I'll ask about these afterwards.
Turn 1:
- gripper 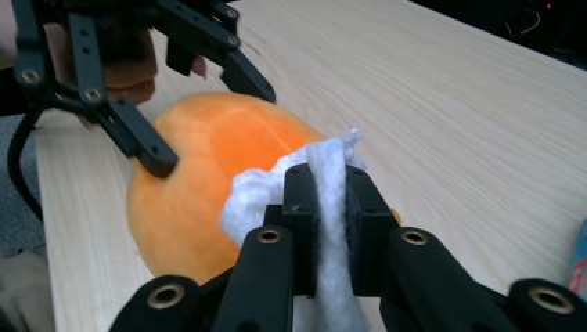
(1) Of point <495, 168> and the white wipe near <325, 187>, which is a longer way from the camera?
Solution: Point <495, 168>.
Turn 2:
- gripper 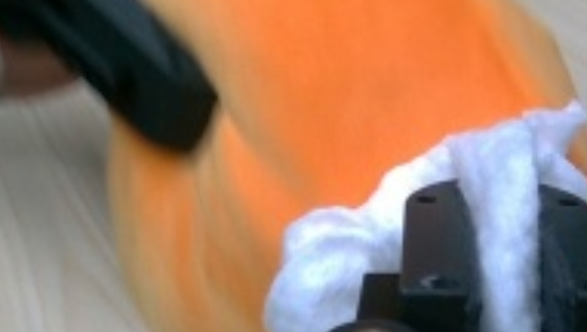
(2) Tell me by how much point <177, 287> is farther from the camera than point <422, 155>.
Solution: Around 3.2 cm.
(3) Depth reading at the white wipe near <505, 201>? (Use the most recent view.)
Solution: Around 9.2 cm.
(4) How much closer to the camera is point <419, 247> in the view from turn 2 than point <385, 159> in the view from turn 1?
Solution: 19.1 cm.
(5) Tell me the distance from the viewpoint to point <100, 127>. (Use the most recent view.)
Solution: Around 32.4 cm.
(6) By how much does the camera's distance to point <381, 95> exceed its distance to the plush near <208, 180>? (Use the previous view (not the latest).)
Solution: Around 23.4 cm.
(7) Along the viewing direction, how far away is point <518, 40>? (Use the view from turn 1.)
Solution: Around 148.7 cm.
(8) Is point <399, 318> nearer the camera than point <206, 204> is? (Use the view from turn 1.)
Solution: Yes.
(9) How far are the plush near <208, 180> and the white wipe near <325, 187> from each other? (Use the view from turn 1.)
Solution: Around 4.5 cm.
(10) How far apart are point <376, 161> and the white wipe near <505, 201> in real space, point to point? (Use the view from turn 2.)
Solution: Around 3.7 cm.
